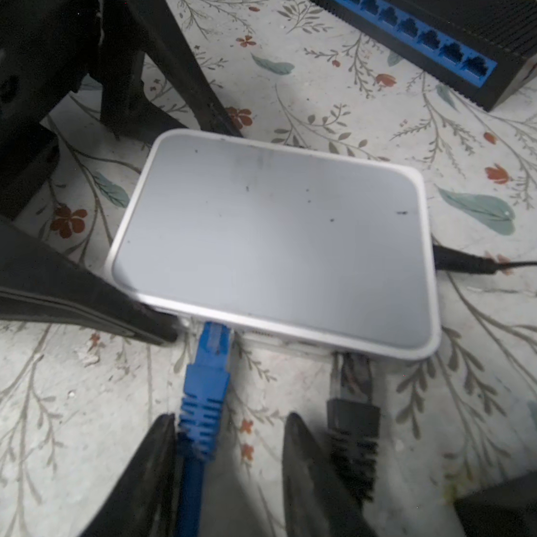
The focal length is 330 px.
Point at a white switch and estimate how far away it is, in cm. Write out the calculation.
Pixel: (275, 233)
Edges: (124, 216), (435, 268)
Apparent size = √((435 - 124)² + (268 - 216)²) = 315 px
True size ≈ 10.4 cm
Depth = focal length · true size / apparent size = 330 · 10.4 / 315 = 10.9 cm
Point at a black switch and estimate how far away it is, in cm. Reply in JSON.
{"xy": [450, 28], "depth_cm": 17.5}
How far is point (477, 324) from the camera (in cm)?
12.0
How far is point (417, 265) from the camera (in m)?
0.104
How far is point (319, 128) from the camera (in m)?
0.170
